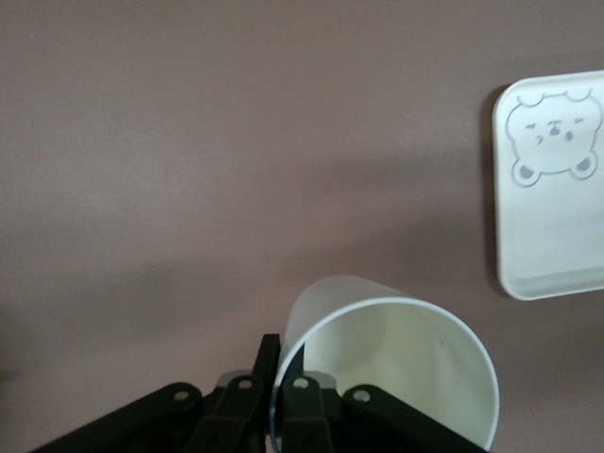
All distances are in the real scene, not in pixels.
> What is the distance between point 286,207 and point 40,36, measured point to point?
Approx. 25.9 cm.
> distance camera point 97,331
Approx. 35.6 cm.
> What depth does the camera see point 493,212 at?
Approx. 37.5 cm.
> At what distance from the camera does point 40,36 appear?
Approx. 31.4 cm.
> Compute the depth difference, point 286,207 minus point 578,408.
Approx. -6.3 cm.
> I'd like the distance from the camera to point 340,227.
Approx. 36.2 cm.
